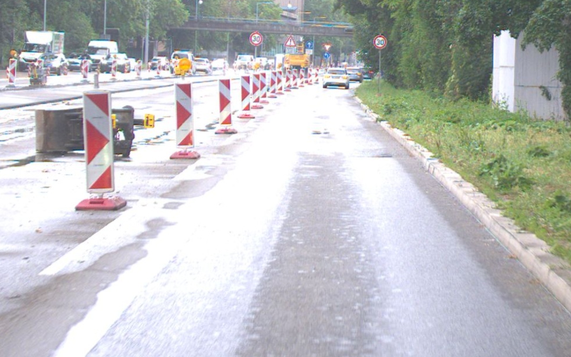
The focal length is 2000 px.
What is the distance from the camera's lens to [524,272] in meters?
15.0

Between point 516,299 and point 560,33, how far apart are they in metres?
32.1

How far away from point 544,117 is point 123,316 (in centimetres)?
3171

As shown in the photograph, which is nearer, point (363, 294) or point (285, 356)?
point (285, 356)

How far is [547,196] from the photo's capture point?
2143cm

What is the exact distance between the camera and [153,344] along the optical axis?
1121 cm

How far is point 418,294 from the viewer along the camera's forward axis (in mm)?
13423

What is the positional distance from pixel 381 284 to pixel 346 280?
0.43 meters

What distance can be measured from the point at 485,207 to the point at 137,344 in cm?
1063

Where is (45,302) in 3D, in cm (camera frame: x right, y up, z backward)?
(-153, -78, -1289)

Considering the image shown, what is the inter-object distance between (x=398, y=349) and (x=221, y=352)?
954 mm

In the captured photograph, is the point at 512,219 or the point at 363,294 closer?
the point at 363,294

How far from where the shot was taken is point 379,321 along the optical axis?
39.9ft

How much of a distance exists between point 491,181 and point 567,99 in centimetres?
2670

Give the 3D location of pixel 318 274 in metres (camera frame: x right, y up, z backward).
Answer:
(0.24, -0.69, -14.74)

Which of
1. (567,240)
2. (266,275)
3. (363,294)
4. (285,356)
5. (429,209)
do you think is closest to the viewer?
(285,356)

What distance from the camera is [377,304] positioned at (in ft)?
42.3

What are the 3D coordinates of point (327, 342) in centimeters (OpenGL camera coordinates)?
(23, -89, -1103)

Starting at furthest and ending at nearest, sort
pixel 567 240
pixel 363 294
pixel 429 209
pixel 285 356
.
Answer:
1. pixel 429 209
2. pixel 567 240
3. pixel 363 294
4. pixel 285 356

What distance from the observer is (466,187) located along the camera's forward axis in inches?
972

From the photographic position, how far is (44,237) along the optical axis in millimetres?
17659

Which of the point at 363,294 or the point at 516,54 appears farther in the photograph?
the point at 516,54

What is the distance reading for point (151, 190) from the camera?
78.6 ft
